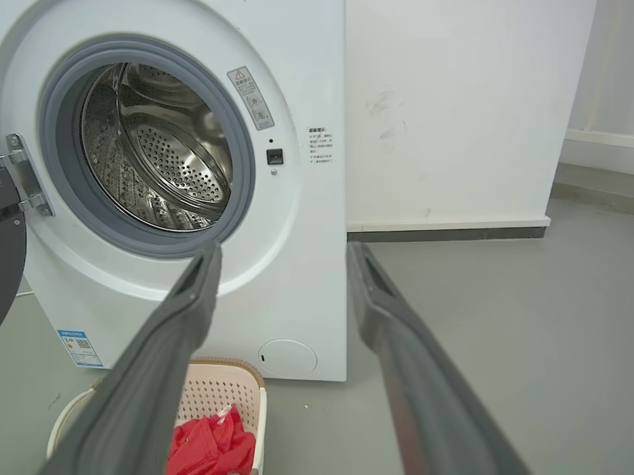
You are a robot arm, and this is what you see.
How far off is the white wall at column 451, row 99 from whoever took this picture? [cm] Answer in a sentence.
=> The distance from the camera to the white wall at column 451, row 99 comes out to 96.8 cm.
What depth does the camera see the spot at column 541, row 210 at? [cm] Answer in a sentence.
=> The estimated depth of the spot at column 541, row 210 from the camera is 112.7 cm.
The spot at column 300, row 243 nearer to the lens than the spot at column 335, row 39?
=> no
